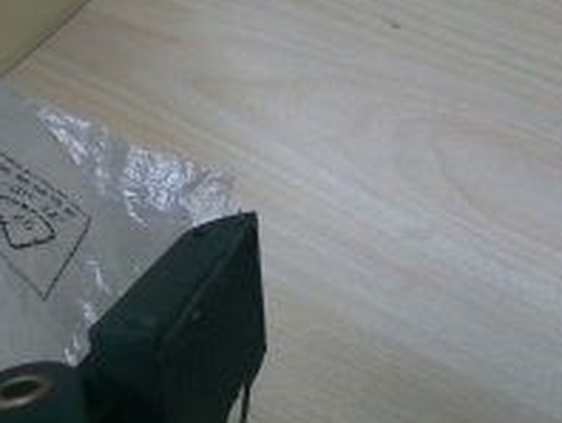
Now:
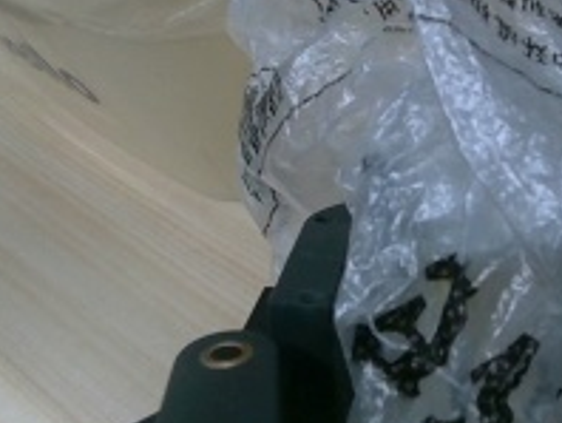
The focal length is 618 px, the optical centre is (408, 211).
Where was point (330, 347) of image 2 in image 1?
moved
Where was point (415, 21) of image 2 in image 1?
out of view
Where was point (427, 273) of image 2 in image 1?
moved
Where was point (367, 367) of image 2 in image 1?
moved
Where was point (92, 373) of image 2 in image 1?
out of view
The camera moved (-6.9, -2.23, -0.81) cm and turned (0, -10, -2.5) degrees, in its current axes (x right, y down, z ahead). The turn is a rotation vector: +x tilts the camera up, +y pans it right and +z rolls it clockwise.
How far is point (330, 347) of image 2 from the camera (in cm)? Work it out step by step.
Match in image 1: it moved, so can't triangulate
Depth by eye ~ 7.3 cm
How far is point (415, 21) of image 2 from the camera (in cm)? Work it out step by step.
Match in image 1: out of view, so can't triangulate
Depth by eye ~ 8.4 cm
